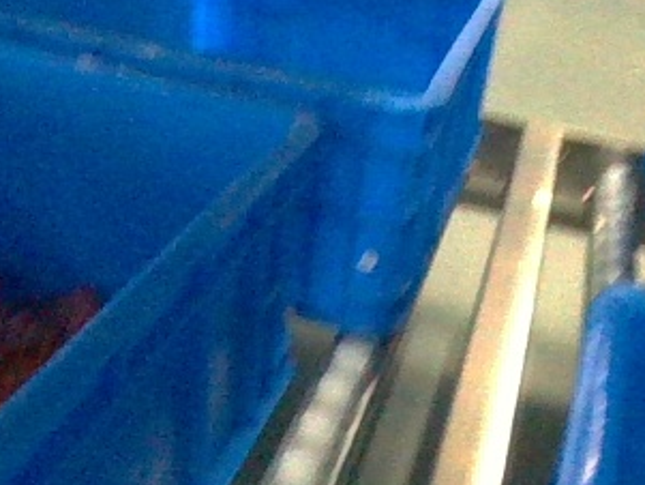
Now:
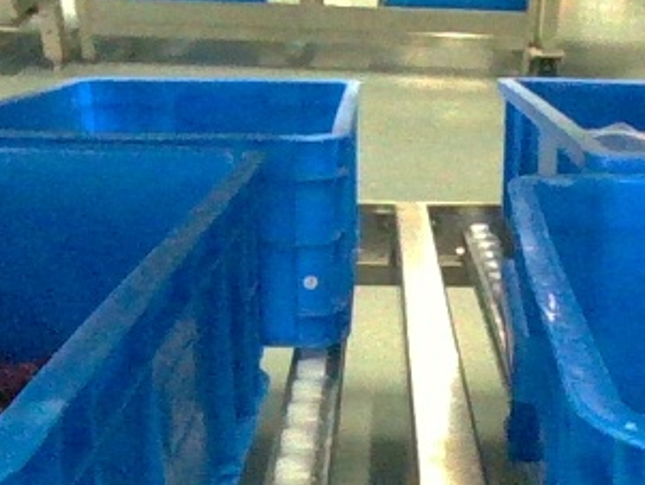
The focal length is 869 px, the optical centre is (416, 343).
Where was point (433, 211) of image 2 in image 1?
[568, 142]
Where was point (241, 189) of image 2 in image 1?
[255, 202]
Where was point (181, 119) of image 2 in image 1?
out of view
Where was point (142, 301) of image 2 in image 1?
out of view
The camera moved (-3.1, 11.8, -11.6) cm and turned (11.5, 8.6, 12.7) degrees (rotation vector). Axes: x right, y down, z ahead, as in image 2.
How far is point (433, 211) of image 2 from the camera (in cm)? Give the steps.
Match in image 1: (568, 142)
Lens distortion: small
Without the rotation = (568, 142) rotated by (-11.5, -8.6, -12.7) degrees = (407, 307)
Disparity in y = 307 - 211 = 96 px
Pixels from centre = 307 - 343 = -36 px
Depth = (focal length * move down - pixels from centre * move ahead) / disparity = (869 * 11.8 - (-36) * (-11.6)) / 96 = (10254.2 - 417.6) / 96 = 9836.6 / 96 = 102.5 cm
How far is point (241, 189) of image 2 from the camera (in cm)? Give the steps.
Match in image 1: (255, 202)
Lens distortion: small
Without the rotation = (255, 202) rotated by (-11.5, -8.6, -12.7) degrees = (109, 429)
Disparity in y = 429 - 189 = 240 px
Pixels from centre = 429 - 343 = 86 px
Depth = (focal length * move down - pixels from centre * move ahead) / disparity = (869 * 11.8 - 86 * (-11.6)) / 240 = (10254.2 - (-997.6)) / 240 = 11251.8 / 240 = 46.9 cm
